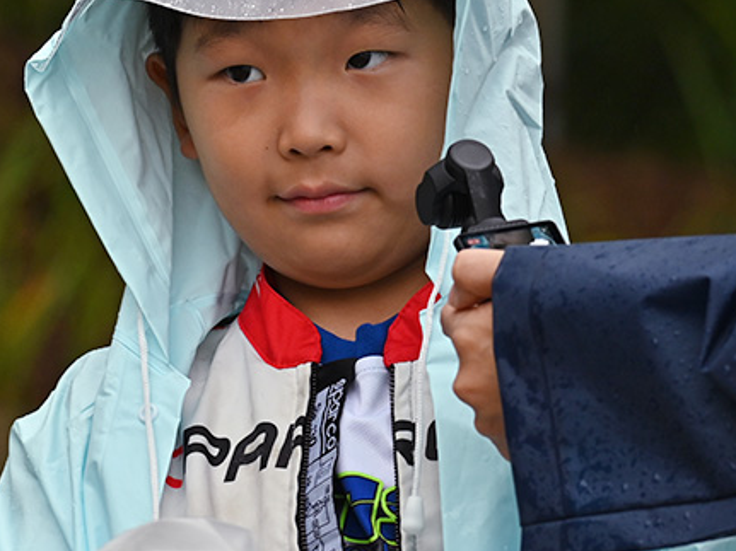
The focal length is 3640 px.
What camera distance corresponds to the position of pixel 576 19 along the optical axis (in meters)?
12.7

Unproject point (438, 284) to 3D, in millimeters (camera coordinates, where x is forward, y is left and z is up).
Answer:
(4179, -80, -10)

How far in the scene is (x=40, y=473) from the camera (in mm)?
4307

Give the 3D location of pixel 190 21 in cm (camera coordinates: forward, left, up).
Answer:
(439, 21, 31)

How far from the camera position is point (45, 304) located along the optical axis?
30.8 feet

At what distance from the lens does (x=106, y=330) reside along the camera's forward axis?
959 cm

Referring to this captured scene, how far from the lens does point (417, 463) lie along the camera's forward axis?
4110 mm

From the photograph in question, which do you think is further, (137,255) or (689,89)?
(689,89)

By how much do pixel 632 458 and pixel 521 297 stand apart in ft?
0.61

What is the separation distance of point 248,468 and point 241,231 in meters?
0.32

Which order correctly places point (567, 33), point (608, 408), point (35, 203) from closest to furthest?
1. point (608, 408)
2. point (35, 203)
3. point (567, 33)

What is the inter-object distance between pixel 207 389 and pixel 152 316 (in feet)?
0.43

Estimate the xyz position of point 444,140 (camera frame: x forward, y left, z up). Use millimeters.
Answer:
(4276, -90, 159)

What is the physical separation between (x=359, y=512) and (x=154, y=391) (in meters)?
0.36

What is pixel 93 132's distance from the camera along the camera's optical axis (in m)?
4.71

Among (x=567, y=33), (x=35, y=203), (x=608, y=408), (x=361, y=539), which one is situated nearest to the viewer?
(x=608, y=408)

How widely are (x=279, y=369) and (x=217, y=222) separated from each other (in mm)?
489

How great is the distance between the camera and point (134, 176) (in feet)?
15.4

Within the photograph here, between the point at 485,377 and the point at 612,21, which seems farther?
the point at 612,21

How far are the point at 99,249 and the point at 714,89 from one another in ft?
7.78

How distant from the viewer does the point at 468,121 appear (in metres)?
4.25

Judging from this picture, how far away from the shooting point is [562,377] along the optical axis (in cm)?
326

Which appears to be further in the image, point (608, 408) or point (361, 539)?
point (361, 539)
